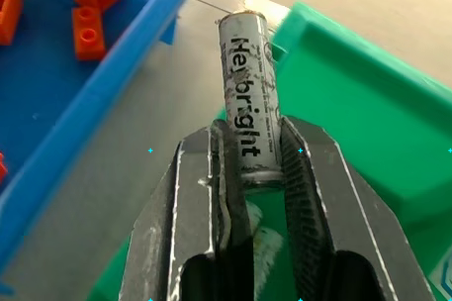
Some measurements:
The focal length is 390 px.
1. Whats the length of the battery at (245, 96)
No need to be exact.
5 cm
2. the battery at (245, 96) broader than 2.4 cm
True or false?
false
